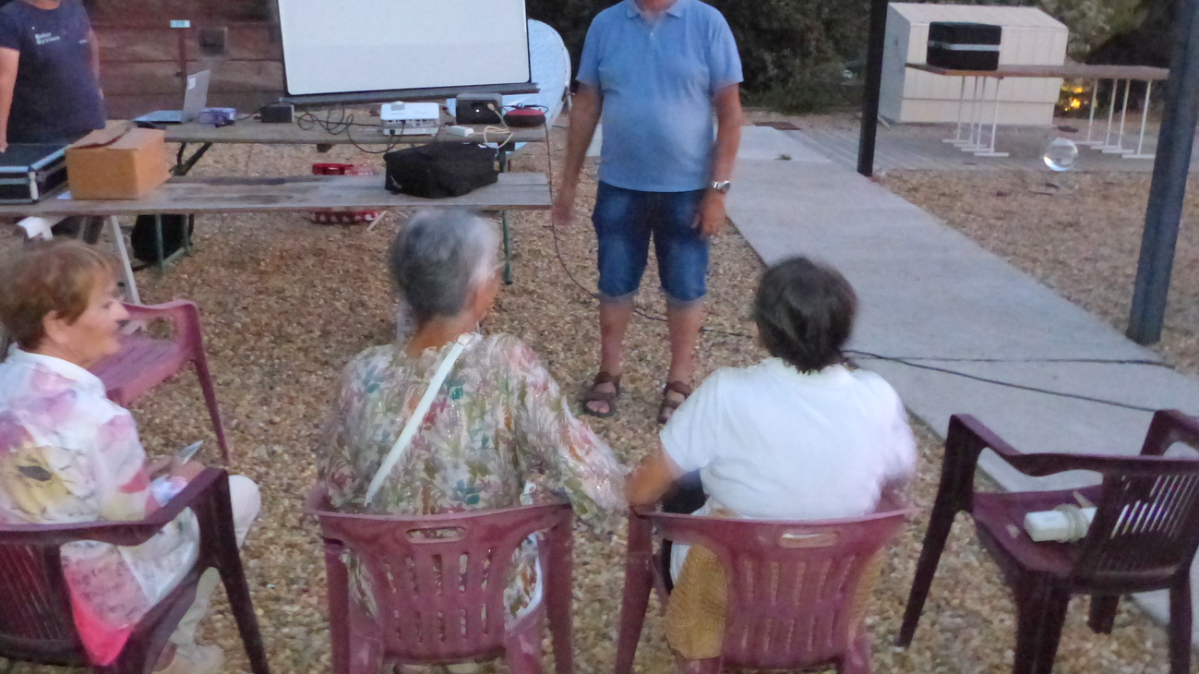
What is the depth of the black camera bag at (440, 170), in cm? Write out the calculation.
Endpoints: (385, 177), (498, 171)
Physical span ≈ 37.3 cm
Span in pixels = √((498 - 385)² + (177 - 171)²) = 113 px
Focal length ≈ 1060 px
Depth = focal length · physical span / span in pixels = 1060 · 37.3 / 113 = 349.9 cm
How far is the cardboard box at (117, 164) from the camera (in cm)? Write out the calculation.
Endpoints: (65, 158), (168, 158)
Physical span ≈ 33.0 cm
Span in pixels = 168 - 65 = 103 px
Depth = focal length · physical span / span in pixels = 1060 · 33.0 / 103 = 339.6 cm
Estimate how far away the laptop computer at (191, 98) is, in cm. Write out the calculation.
Endpoints: (140, 126), (209, 70)
Physical span ≈ 40.1 cm
Span in pixels = √((209 - 140)² + (126 - 70)²) = 89 px
Depth = focal length · physical span / span in pixels = 1060 · 40.1 / 89 = 477.6 cm
